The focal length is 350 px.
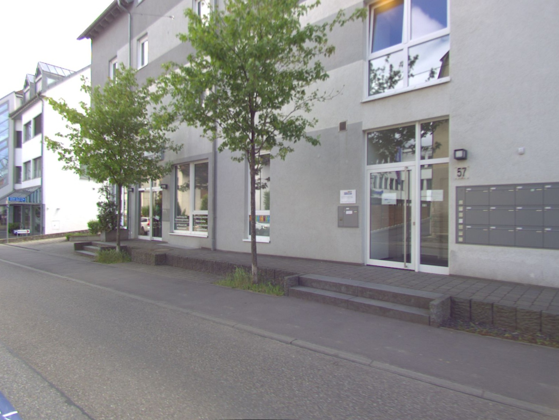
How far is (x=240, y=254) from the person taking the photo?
1033cm

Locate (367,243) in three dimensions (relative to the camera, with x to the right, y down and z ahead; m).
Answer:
(1.96, 0.72, 7.93)

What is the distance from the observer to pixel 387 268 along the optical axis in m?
7.55

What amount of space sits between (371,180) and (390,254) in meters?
2.08

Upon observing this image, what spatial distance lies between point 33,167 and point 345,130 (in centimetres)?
2861

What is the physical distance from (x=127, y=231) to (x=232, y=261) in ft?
26.1

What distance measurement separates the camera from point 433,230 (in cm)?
965

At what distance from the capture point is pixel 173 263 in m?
10.2

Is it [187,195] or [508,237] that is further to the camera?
[187,195]

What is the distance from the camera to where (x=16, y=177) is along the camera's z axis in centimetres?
3114

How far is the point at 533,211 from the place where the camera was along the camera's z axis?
5.90 meters

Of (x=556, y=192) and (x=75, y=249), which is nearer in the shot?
(x=556, y=192)

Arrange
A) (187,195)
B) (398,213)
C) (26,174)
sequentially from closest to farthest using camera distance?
(398,213), (187,195), (26,174)

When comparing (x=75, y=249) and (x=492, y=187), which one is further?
(x=75, y=249)

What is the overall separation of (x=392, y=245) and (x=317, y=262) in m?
2.04

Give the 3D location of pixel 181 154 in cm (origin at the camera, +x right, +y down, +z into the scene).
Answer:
(-367, -202, 1279)

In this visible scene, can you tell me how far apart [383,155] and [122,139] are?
827 cm

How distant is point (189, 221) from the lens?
12.7 m

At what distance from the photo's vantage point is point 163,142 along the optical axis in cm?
1133

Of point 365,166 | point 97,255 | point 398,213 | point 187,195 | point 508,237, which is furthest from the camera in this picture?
point 187,195

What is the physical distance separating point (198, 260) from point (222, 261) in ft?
2.73

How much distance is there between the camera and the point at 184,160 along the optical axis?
41.3 ft

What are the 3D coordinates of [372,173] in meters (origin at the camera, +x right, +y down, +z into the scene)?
(2.07, -0.80, 7.94)
